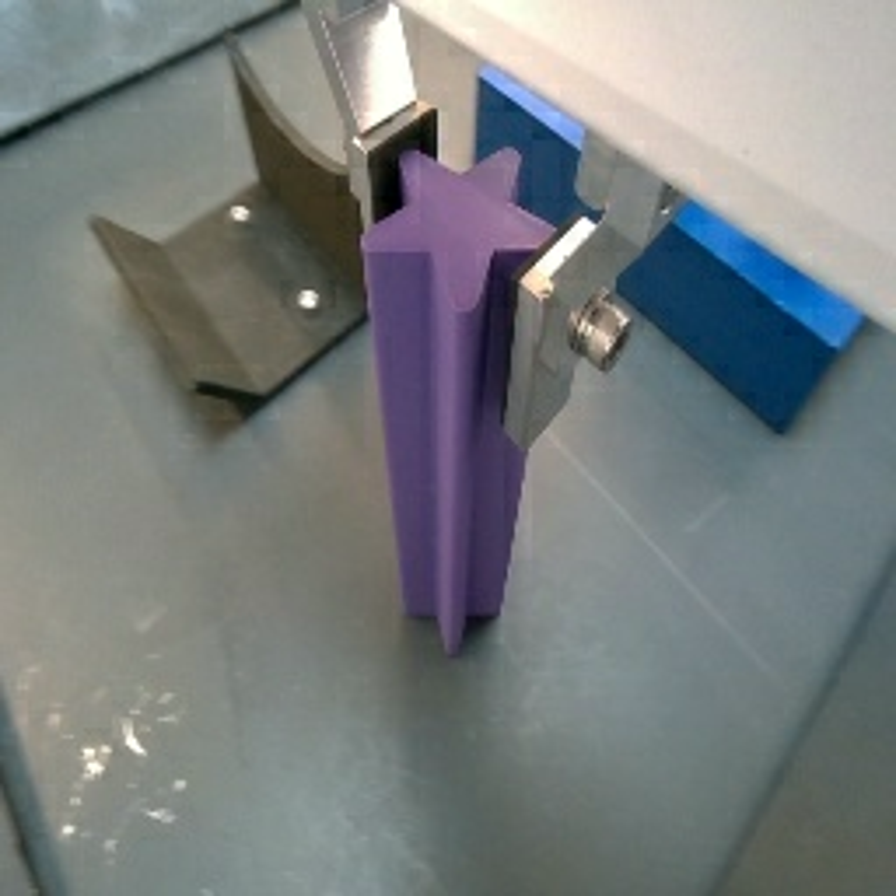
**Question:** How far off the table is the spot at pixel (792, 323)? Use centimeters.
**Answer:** It's 5 cm up.

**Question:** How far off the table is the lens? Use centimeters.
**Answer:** It's 23 cm up.

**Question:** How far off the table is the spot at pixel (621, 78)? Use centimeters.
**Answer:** Its height is 19 cm.

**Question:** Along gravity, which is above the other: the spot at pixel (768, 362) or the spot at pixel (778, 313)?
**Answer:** The spot at pixel (778, 313) is higher.

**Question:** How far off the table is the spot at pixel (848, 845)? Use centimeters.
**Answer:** It's 3 cm up.

